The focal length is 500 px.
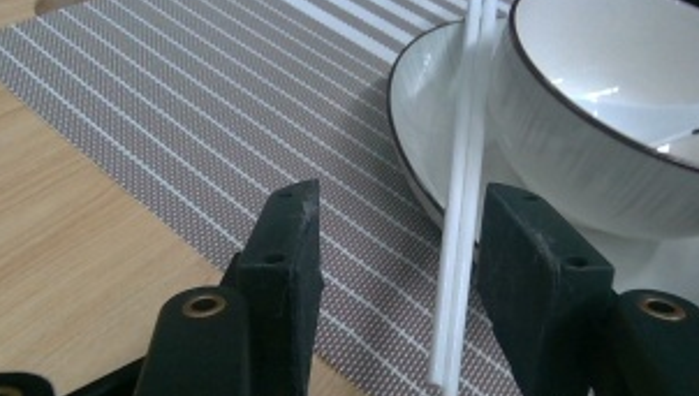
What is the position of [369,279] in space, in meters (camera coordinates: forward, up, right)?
(0.184, -0.030, 0.007)

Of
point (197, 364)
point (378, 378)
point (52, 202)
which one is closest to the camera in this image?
point (197, 364)

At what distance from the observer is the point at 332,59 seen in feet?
0.885

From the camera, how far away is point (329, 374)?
0.160 meters

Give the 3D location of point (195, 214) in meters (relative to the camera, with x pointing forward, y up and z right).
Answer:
(0.192, -0.006, -0.058)

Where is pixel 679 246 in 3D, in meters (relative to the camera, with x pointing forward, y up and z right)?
(0.206, -0.020, 0.138)

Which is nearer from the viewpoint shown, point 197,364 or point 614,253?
point 197,364

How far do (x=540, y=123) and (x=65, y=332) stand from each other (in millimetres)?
163

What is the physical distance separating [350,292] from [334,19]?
7.09 inches

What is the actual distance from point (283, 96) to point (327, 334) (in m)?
0.124

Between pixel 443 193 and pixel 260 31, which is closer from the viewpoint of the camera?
pixel 443 193

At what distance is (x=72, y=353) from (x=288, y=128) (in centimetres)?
12.4

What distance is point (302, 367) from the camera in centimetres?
7.9

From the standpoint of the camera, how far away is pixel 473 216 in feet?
0.532

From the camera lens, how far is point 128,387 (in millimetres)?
67

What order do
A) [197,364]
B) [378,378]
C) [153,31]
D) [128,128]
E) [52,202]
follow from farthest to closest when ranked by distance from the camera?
[153,31] → [128,128] → [52,202] → [378,378] → [197,364]

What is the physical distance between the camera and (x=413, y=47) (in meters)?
0.230

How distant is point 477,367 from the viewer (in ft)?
0.553

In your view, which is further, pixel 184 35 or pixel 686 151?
pixel 184 35

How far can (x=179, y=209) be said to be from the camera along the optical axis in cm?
19.2

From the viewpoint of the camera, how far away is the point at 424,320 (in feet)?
0.580

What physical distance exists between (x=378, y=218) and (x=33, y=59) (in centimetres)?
17.6

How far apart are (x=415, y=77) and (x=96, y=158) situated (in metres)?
0.141
